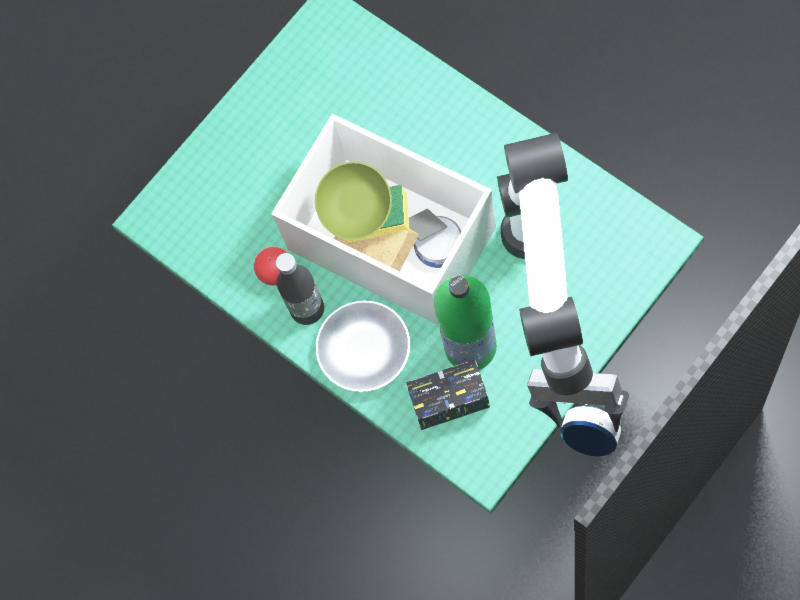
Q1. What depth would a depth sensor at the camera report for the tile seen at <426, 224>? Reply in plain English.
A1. Along the camera's viewing axis, the tile seen at <426, 224> is 2.91 m out.

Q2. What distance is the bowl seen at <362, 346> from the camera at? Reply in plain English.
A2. Relative to the camera, the bowl seen at <362, 346> sits at a depth of 2.90 m.

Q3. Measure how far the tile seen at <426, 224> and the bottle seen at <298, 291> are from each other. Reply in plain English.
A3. distance from the tile seen at <426, 224> to the bottle seen at <298, 291> is roughly 0.27 m

